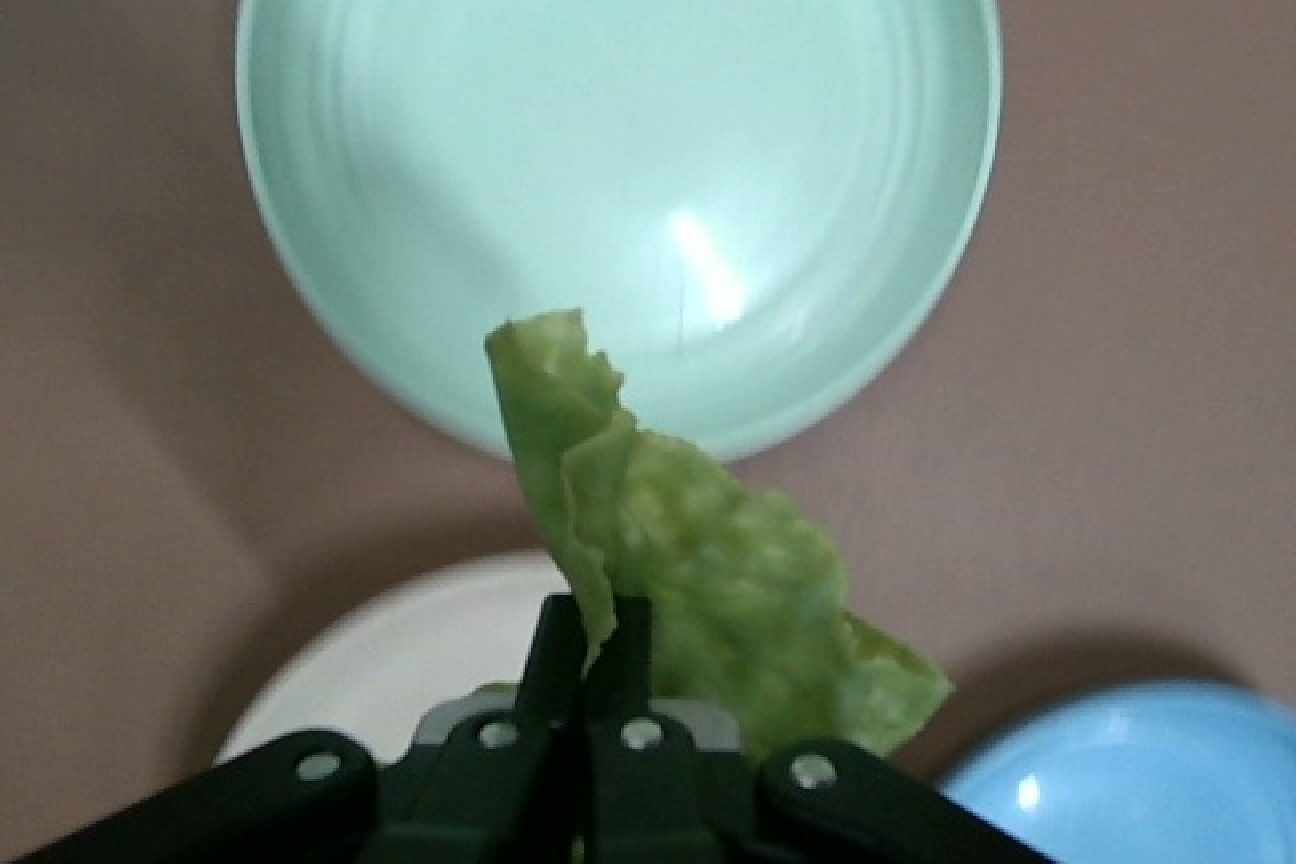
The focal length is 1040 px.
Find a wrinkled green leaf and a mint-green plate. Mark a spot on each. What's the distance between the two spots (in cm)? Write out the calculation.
Wrinkled green leaf: pixel (694, 558), depth: about 14.8 cm
Mint-green plate: pixel (620, 49), depth: about 28.2 cm
Gap across the image: about 10.7 cm
Depth gap = 28.2 - 14.8 = 13.4 cm
Distance = sqrt(gap across the image^2 + depth gap^2) = sqrt(10.7^2 + 13.4^2) = 17.1 cm
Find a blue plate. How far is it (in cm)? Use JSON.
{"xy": [1188, 809], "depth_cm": 35.5}
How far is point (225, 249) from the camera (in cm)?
27.7
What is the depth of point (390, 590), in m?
0.300
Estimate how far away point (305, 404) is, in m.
0.287
